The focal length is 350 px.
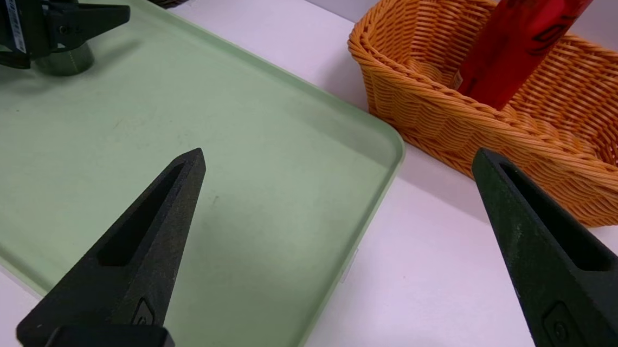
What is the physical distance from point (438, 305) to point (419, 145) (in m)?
0.147

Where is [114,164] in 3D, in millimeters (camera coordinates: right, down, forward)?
(-150, -7, 269)

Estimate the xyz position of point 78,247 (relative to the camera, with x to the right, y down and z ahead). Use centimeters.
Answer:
(-15.1, 4.9, 22.7)

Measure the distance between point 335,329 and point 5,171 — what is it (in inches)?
10.21

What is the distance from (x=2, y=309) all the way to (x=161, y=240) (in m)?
0.195

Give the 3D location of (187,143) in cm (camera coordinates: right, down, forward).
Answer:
(-10.1, -2.5, 29.3)

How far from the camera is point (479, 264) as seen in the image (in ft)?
0.894

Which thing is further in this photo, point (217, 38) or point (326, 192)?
point (217, 38)

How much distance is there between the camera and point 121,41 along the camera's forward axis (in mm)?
358

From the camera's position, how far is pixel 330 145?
1.043 ft

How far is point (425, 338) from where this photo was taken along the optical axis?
231mm

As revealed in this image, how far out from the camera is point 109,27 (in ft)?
0.967

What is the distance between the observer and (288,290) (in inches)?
9.20

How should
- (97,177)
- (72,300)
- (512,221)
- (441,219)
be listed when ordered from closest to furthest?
1. (72,300)
2. (512,221)
3. (97,177)
4. (441,219)

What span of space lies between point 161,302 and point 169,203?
0.078ft

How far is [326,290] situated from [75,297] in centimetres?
19.2

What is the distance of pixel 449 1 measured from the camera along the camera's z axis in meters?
0.375

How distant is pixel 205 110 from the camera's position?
31.9cm

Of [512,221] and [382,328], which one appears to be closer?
[512,221]

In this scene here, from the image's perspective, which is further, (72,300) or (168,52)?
(168,52)

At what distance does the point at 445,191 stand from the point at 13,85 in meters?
0.387

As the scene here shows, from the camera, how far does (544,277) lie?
0.257 ft

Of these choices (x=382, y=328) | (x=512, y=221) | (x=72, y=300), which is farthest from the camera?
(x=382, y=328)
